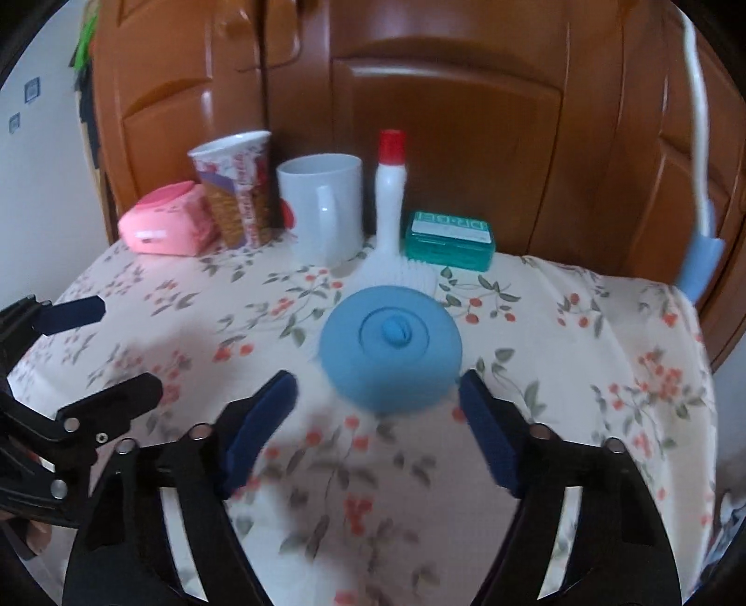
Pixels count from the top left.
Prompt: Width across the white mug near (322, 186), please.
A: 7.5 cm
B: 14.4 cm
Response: A: 7.5 cm

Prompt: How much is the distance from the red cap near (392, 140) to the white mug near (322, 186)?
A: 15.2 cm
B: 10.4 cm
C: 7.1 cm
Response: C: 7.1 cm

